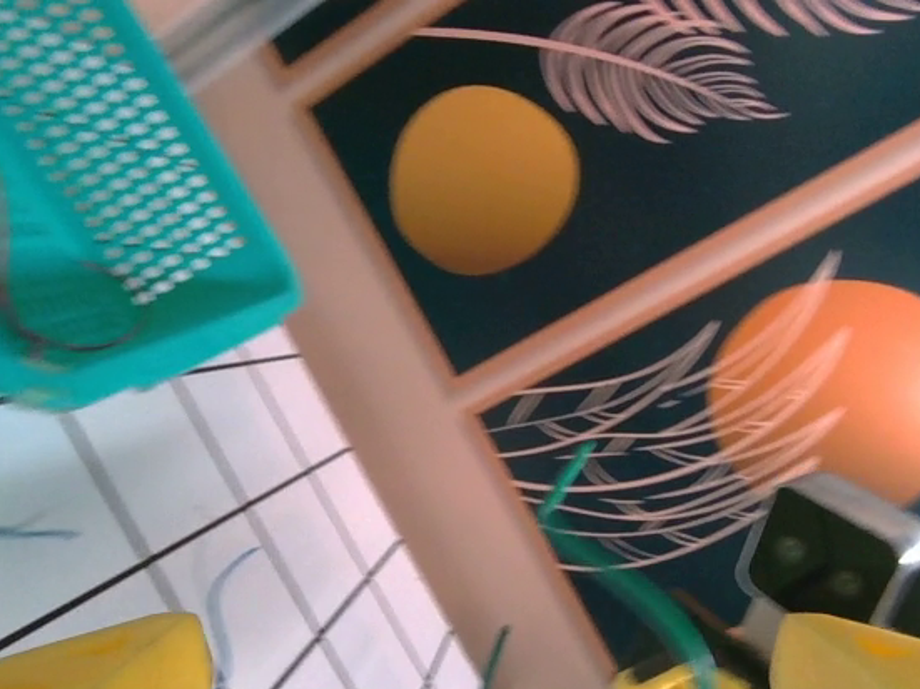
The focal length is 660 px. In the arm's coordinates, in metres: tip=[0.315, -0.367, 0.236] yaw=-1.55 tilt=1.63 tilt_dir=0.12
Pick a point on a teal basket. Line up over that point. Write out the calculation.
Teal basket: at (144, 251)
Where the gripper would land: below the picture
Gap right in the picture ~ -0.124 m
Gap up in the picture ~ 0.339 m
Picture right, in the arm's axes = (cos(yaw), sin(yaw)) = (cos(-1.55), sin(-1.55)) = (0.021, -1.000)
Picture up, in the arm's axes = (-sin(yaw), cos(yaw)) = (1.000, 0.021)
Move = gap right * picture right + gap up * picture up = -0.124 * (0.021, -1.000) + 0.339 * (1.000, 0.021) = (0.336, 0.131) m
Target = tip + move = (0.315, -0.367) + (0.336, 0.131) = (0.651, -0.236) m
Length of the move = sqrt(0.336**2 + 0.131**2) = 0.361 m
Lined up already (within 0.02 m)? 0.361 >= 0.02, so no
